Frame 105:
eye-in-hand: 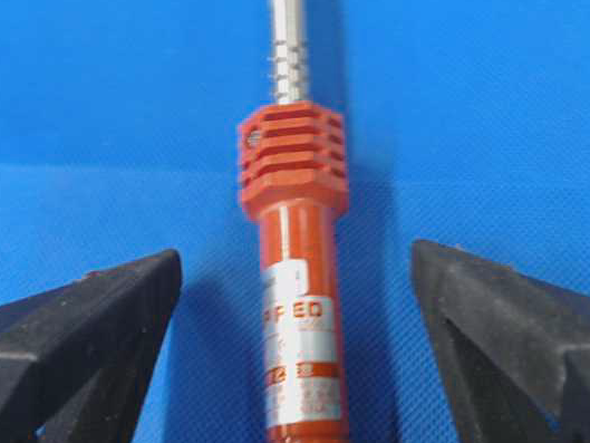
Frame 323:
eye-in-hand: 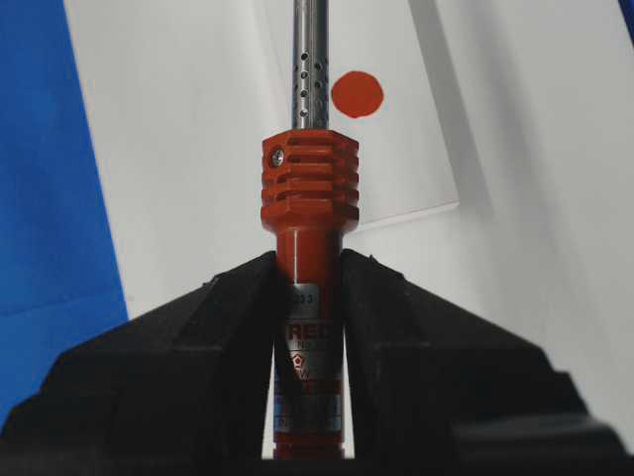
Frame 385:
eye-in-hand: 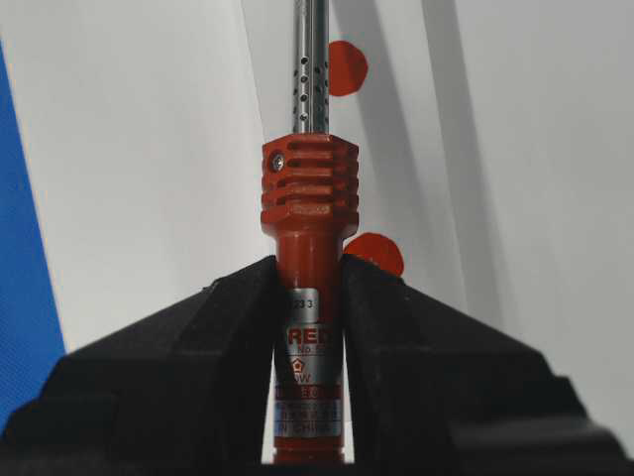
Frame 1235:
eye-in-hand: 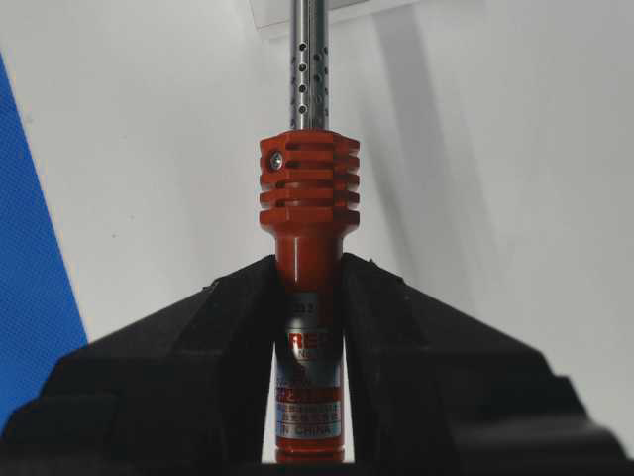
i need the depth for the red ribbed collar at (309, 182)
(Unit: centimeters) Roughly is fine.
15 centimeters

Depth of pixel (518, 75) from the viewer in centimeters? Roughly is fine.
20 centimeters

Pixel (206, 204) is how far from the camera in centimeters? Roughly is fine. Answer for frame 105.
18 centimeters

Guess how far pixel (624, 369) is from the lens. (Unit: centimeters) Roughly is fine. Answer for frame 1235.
21 centimeters

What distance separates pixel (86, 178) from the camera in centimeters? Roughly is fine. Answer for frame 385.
23 centimeters

